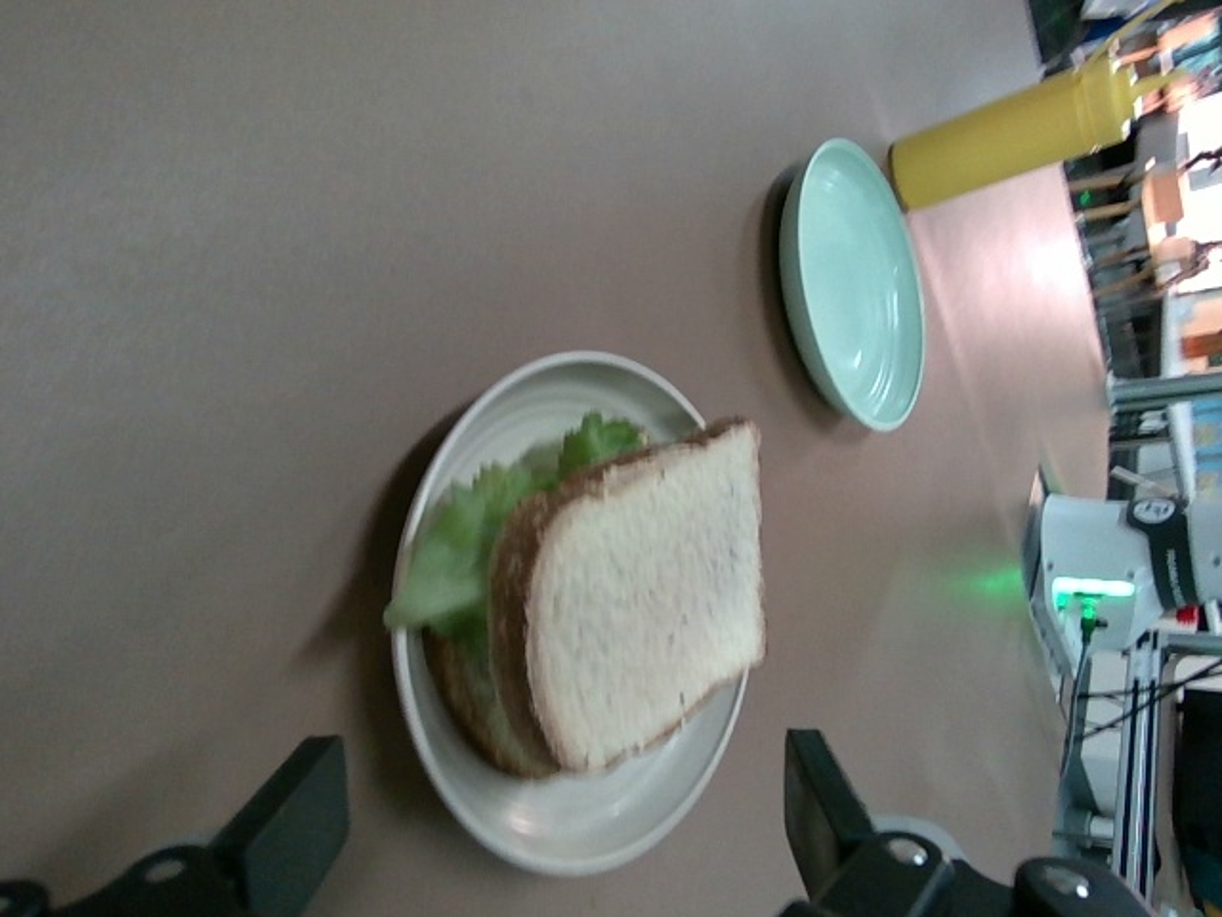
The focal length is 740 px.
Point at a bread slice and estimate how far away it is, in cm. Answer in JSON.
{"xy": [625, 612], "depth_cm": 25.8}
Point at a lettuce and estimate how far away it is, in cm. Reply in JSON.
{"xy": [443, 593], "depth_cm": 23.2}
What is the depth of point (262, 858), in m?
0.115
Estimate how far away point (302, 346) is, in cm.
24.2
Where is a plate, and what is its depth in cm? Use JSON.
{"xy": [850, 285], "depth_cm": 55.3}
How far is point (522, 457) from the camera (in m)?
0.298
